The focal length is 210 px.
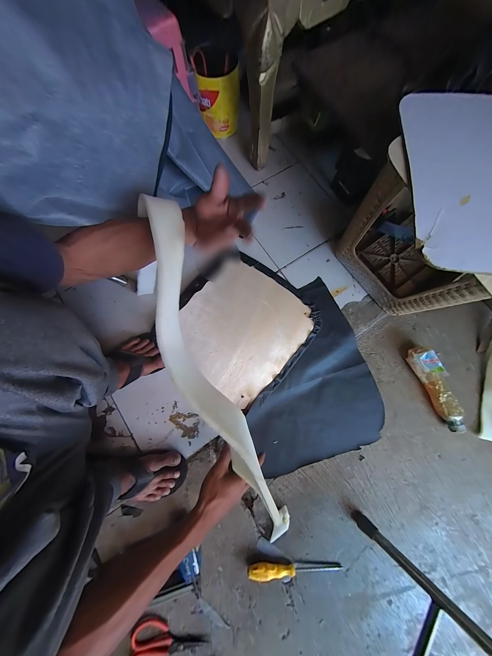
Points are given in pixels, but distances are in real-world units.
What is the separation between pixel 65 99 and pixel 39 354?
0.296m

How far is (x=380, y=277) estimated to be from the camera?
642mm

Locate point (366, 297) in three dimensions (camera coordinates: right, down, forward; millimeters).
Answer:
(369, -92, 633)

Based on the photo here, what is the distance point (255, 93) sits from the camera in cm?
54.6

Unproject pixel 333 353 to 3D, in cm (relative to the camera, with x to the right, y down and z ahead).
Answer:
(25.2, 7.4, 59.9)

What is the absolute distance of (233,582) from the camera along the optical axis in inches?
19.00

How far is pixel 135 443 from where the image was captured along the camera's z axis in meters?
0.534

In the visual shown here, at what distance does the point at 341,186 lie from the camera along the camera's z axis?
26.32 inches

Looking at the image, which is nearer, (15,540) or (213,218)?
(15,540)

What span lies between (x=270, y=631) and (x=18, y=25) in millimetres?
1040

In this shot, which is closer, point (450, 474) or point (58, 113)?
point (58, 113)

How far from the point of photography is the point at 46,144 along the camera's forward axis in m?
0.256

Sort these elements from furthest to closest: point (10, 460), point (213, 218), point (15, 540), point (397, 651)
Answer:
point (397, 651) > point (213, 218) > point (10, 460) > point (15, 540)

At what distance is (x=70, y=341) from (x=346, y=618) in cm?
80.6

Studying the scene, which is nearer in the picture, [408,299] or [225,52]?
[408,299]

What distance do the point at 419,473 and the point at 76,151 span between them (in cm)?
95.0

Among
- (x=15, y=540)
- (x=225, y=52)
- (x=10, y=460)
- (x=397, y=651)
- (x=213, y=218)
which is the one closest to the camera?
(x=15, y=540)

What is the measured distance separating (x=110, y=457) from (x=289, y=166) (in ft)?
3.418

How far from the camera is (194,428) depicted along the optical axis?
0.543 meters

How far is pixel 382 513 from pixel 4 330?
2.576 ft

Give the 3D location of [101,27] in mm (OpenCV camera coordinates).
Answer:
(-175, -365, 252)

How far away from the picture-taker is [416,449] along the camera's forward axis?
0.551 metres

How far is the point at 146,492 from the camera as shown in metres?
0.490
